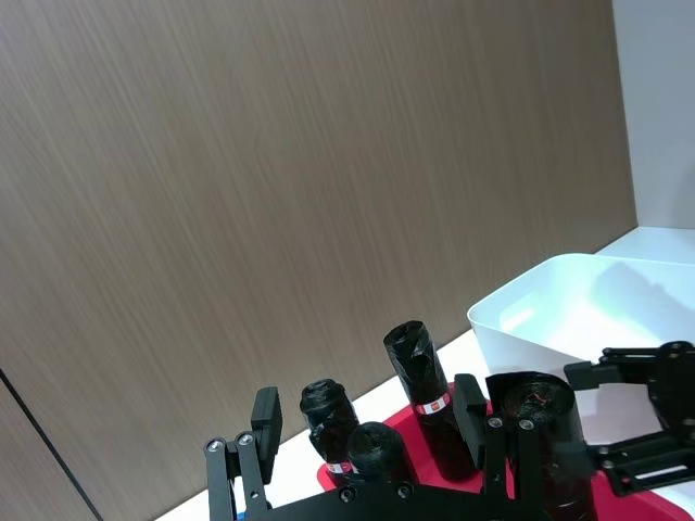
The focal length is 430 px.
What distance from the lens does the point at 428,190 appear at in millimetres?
624

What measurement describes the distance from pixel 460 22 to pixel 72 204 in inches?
21.70

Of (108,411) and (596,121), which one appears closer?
(108,411)

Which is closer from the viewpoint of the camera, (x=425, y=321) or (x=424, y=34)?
(x=424, y=34)

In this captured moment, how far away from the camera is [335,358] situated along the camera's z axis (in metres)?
0.593

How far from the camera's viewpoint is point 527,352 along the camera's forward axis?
0.430 m

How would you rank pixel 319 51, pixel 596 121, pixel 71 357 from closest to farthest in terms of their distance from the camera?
pixel 71 357 → pixel 319 51 → pixel 596 121

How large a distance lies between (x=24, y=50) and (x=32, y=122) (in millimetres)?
67

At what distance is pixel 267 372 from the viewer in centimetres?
55.1

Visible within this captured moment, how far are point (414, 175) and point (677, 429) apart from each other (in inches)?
17.70

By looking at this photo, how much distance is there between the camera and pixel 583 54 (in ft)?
2.329

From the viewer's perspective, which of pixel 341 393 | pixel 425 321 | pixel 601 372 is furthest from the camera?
pixel 425 321

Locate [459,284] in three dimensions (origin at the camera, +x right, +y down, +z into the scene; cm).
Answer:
(17.3, 4.7, 67.3)

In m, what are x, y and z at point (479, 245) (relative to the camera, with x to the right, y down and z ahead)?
(0.206, -0.015, 0.679)

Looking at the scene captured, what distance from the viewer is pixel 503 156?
2.203 feet

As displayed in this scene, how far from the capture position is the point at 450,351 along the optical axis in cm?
65.9

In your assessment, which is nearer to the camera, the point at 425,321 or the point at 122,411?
the point at 122,411

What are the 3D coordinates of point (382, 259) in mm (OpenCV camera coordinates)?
(47, 7, 608)

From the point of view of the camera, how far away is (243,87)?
1.649ft

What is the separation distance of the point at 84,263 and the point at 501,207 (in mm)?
582

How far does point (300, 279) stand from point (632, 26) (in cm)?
69.2

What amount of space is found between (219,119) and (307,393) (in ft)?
1.068

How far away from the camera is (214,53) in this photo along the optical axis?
1.584 feet
